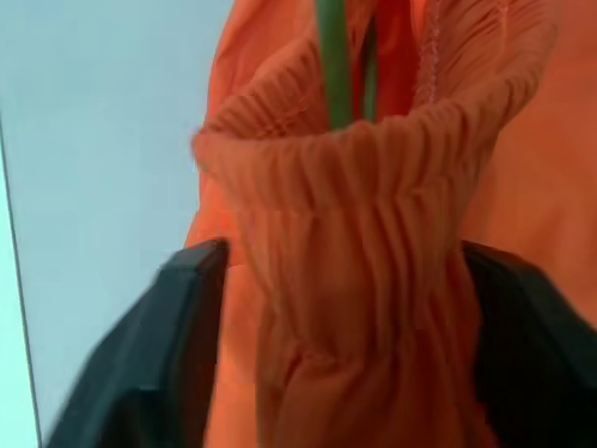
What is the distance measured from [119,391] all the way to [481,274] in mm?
60

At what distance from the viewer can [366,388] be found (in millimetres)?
77

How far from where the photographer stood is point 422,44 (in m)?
0.11

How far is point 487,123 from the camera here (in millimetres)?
70

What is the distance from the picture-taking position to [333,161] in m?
0.06

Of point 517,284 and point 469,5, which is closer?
point 517,284

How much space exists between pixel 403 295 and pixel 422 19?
80 mm

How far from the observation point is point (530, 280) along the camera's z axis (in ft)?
0.25

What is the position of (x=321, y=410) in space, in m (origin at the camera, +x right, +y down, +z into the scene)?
(0.004, 0.031, 0.078)

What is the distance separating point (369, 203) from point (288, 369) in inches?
1.38

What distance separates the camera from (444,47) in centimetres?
10.6

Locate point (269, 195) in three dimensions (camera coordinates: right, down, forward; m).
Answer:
(-0.004, -0.004, 0.068)

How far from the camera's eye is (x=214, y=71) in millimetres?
154

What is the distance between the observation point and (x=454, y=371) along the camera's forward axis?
0.08 m

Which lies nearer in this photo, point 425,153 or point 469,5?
point 425,153

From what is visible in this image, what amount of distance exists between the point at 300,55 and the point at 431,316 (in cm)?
5.1

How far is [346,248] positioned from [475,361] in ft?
0.12

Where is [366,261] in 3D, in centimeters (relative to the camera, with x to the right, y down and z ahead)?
(1.0, 0.5, 6.9)

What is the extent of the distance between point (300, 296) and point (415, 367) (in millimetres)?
23

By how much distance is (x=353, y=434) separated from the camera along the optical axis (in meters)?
0.08

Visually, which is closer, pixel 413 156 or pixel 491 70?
pixel 413 156
